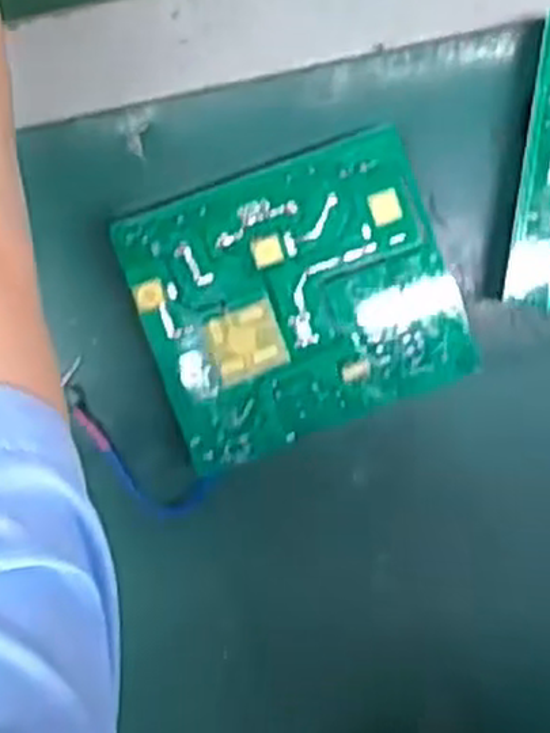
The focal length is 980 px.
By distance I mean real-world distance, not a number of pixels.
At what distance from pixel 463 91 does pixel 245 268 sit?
0.13m

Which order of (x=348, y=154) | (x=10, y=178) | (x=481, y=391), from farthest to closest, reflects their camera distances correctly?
1. (x=481, y=391)
2. (x=348, y=154)
3. (x=10, y=178)

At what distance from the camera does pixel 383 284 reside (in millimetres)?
425

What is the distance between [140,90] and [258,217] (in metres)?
0.08

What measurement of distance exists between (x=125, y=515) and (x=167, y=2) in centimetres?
23.1

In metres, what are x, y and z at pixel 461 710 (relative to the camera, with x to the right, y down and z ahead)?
(0.086, 0.156, 0.481)

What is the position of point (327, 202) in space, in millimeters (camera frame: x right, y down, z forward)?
(23, -71, 420)

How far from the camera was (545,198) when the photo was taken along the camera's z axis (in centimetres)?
41.9

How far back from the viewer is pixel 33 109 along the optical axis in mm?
428

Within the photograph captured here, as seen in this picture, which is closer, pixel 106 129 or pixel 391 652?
pixel 106 129

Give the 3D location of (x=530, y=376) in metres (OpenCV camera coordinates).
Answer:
(0.119, 0.004, 0.460)

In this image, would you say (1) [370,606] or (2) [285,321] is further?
(1) [370,606]

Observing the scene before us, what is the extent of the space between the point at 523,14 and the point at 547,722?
1.069 ft

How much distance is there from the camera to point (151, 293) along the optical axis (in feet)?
1.38

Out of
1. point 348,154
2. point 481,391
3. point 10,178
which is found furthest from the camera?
point 481,391

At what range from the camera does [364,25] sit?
42.9 cm

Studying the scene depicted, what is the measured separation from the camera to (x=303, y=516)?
46.5 cm

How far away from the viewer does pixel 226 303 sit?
42.4cm

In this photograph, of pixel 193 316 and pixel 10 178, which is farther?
pixel 193 316

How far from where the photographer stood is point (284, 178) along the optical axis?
41.9 centimetres

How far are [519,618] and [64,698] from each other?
300mm

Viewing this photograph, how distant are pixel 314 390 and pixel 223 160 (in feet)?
0.36

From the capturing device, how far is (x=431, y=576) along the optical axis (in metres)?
0.48
